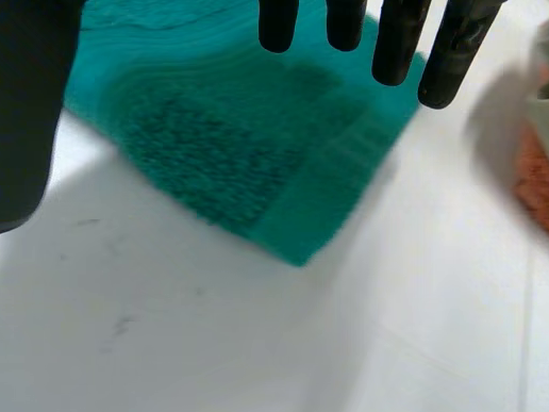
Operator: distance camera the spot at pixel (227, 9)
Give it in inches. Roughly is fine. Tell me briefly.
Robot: From the viewpoint of this photo, the spot at pixel (227, 9) is 8 inches away.
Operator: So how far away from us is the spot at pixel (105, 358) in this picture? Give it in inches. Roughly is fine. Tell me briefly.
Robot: The spot at pixel (105, 358) has a depth from the camera of 4 inches.
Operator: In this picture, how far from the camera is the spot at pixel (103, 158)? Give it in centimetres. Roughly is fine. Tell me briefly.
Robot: From where the picture was taken, the spot at pixel (103, 158) is about 14 centimetres away.
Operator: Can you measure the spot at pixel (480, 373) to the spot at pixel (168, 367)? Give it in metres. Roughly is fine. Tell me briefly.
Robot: The spot at pixel (480, 373) and the spot at pixel (168, 367) are 0.12 metres apart.
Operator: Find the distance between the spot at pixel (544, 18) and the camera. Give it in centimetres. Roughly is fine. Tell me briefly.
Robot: Relative to the camera, the spot at pixel (544, 18) sits at a depth of 45 centimetres.
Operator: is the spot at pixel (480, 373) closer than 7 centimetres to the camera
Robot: No.
